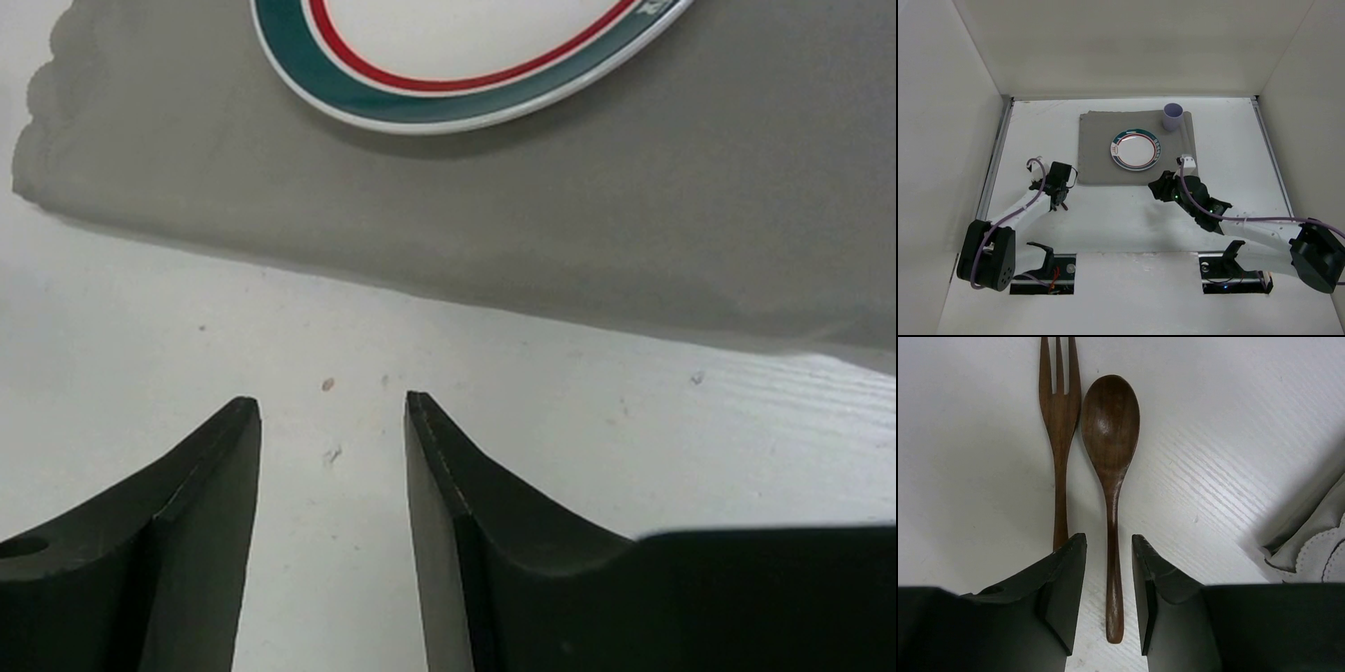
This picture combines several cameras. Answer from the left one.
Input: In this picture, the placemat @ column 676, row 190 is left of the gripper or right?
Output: right
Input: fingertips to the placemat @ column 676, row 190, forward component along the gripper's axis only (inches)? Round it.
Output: 4
